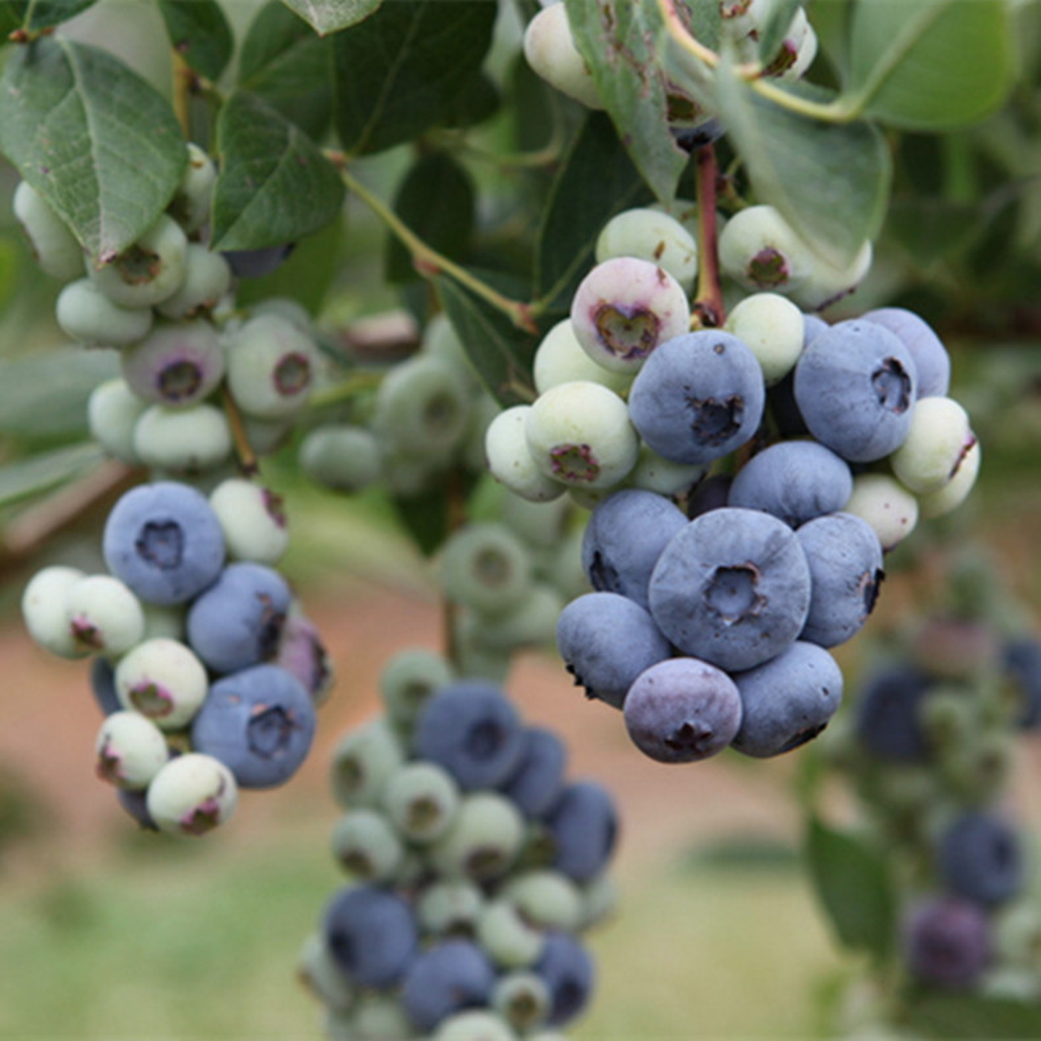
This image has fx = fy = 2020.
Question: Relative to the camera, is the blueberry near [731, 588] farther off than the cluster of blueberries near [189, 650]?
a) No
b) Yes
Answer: a) No

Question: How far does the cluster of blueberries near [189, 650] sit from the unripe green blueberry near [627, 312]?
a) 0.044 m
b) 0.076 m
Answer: b) 0.076 m

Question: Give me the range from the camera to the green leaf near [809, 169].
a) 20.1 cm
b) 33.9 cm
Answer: a) 20.1 cm

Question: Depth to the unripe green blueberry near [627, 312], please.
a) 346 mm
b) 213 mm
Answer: b) 213 mm

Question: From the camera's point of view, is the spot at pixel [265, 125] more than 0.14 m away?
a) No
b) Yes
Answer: b) Yes

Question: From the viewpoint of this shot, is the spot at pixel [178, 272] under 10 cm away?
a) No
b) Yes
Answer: a) No

